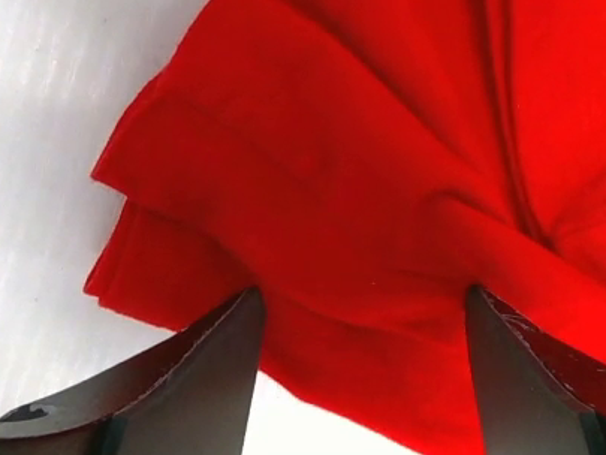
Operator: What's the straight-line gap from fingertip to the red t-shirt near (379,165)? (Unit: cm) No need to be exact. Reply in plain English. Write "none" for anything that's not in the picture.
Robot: I estimate 3 cm.
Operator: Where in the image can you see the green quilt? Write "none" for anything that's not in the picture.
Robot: none
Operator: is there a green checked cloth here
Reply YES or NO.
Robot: NO
